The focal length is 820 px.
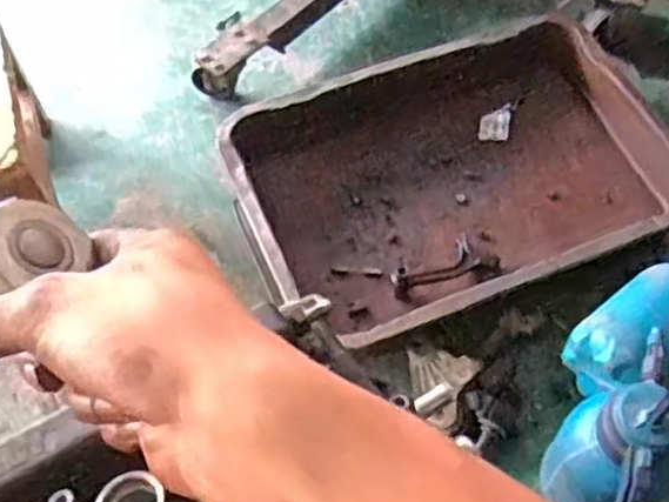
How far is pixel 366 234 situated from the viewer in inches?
51.10

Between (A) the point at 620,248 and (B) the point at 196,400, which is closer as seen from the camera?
(B) the point at 196,400

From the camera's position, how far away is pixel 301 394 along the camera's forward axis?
224 mm

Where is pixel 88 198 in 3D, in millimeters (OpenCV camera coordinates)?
(-391, -85, 1354)

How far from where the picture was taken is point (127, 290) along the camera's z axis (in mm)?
252

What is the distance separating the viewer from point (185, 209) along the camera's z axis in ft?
4.357

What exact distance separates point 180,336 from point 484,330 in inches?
37.79

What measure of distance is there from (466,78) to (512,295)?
15.87 inches

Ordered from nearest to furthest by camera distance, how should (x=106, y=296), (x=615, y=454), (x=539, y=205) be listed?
1. (x=106, y=296)
2. (x=615, y=454)
3. (x=539, y=205)

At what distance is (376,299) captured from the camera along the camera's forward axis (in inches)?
48.35

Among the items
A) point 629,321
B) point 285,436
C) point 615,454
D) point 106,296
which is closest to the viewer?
point 285,436

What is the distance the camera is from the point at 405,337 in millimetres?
1202

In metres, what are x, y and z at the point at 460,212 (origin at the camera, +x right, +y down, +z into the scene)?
(0.203, -0.063, 1.318)

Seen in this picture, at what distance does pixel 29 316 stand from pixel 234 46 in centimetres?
115.1

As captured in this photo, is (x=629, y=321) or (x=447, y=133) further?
(x=447, y=133)

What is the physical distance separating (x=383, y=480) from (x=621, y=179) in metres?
1.253

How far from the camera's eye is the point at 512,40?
1.374 m

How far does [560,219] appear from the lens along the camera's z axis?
131.1 centimetres

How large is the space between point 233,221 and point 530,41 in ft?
1.937

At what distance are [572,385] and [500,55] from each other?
573 millimetres

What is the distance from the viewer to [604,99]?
4.521 feet

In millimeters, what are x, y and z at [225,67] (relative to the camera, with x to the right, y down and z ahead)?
(-175, -296, 1345)

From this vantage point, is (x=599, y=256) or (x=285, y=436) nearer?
(x=285, y=436)
